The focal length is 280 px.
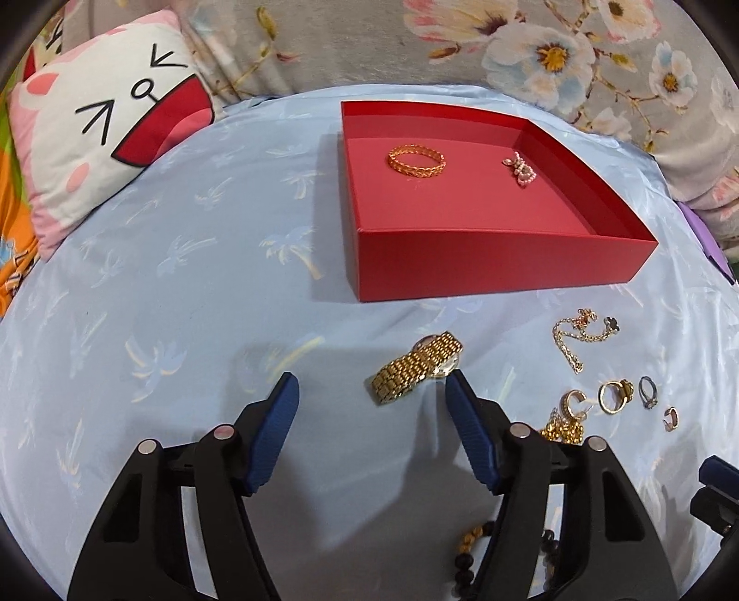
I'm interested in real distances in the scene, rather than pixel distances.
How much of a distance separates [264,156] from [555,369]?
330mm

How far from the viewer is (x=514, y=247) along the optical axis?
0.425 feet

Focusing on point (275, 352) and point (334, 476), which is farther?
point (275, 352)

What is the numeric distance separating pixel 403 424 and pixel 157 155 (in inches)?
17.27

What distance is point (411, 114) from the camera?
0.28m

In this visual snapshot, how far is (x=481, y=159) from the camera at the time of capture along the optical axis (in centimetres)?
27.4

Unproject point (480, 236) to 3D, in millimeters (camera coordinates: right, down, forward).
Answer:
(51, -29, 122)

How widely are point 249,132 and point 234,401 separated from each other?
337 millimetres

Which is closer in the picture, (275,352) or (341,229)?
(275,352)

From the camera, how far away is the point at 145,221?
0.678 feet

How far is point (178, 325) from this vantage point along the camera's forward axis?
0.14 metres

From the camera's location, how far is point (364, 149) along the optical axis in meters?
0.27

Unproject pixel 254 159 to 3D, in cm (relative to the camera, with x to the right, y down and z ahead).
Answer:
(-12.7, -15.6, 26.9)

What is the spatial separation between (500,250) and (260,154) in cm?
27.7

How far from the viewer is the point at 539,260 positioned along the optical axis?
0.14 meters

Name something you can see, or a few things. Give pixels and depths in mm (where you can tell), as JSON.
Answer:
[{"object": "red open box", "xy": [461, 267], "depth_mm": 139}, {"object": "black clover", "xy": [612, 324], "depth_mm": 147}, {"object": "gold bracelet", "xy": [416, 160]}, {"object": "gold watch", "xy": [419, 367], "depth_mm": 122}, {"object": "cat-face pillow", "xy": [100, 138]}, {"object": "floral blanket", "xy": [461, 41]}]

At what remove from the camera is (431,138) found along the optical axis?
298 millimetres

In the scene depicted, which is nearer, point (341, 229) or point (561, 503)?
point (561, 503)
